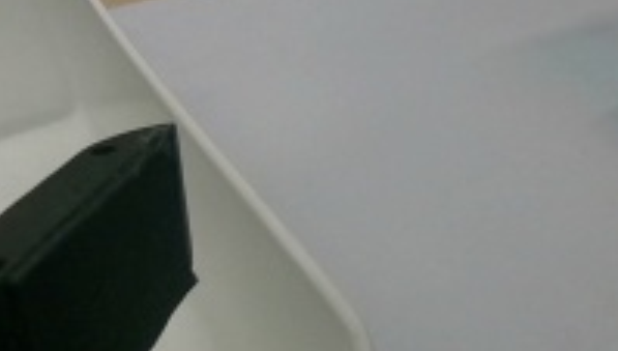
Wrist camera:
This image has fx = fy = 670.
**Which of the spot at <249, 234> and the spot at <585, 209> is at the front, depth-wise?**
The spot at <249, 234>

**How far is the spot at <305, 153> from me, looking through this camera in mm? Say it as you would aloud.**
Three hundred ten millimetres

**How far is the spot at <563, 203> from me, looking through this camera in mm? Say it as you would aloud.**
Two hundred seventy-six millimetres

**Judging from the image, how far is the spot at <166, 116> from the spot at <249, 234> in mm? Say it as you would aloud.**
Forty-six millimetres

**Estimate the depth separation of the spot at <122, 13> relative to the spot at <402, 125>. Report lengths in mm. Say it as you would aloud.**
One hundred five millimetres

